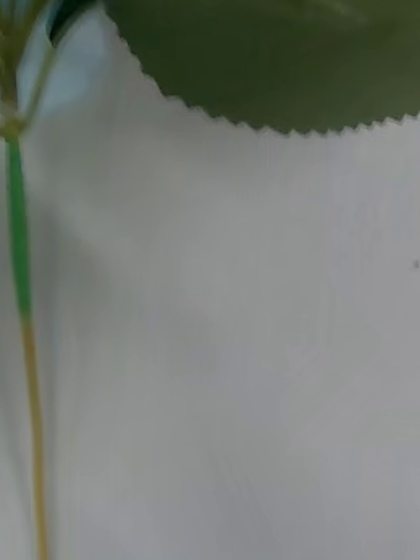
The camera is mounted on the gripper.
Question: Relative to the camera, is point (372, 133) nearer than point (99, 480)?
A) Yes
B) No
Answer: A)

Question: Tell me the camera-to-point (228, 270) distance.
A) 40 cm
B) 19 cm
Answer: B)

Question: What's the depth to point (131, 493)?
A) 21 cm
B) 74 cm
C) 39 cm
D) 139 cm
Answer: A)

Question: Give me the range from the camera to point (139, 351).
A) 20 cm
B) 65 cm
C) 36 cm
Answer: A)

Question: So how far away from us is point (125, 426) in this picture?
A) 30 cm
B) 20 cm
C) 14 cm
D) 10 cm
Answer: B)

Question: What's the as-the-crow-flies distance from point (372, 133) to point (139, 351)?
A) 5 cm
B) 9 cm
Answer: B)

